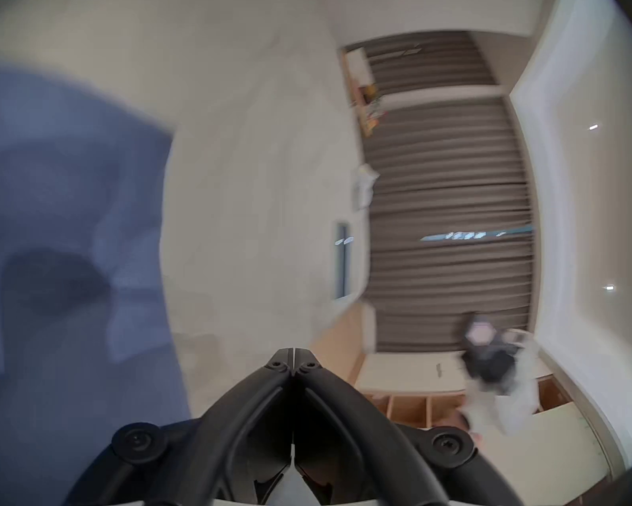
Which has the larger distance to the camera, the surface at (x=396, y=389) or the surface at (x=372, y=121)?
Probably the surface at (x=396, y=389).

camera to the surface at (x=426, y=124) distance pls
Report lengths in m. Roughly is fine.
Roughly 2.4 metres from the viewpoint.

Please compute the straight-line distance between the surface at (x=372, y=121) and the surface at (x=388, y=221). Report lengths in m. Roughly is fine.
Just about 1.3 metres.

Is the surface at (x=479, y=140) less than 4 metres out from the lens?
Yes.

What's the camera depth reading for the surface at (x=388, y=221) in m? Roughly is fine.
Somewhere near 2.7 metres.

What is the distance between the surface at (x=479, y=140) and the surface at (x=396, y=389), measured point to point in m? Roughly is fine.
About 3.1 metres apart.

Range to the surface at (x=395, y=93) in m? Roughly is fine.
Roughly 2.5 metres from the viewpoint.

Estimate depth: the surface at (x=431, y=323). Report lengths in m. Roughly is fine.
I'd estimate 2.6 metres.

